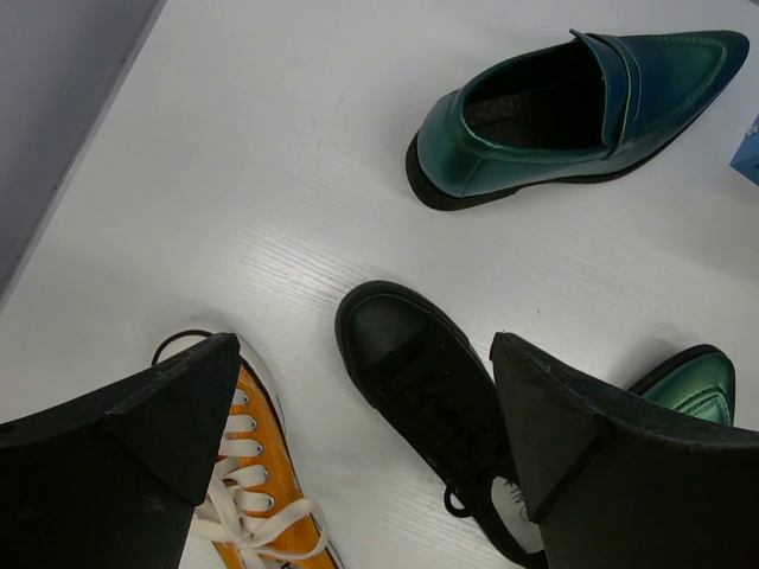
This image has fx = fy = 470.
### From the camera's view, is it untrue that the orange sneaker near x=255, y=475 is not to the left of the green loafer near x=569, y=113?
yes

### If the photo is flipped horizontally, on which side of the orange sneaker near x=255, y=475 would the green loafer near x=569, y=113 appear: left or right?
left

